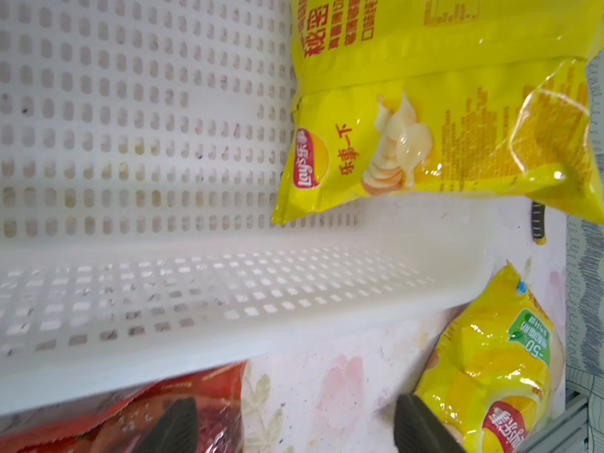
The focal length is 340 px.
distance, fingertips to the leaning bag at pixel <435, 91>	173mm.
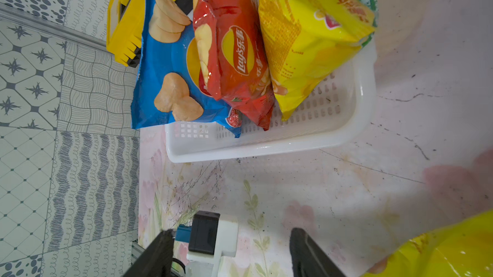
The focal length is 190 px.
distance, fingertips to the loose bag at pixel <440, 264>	177mm.
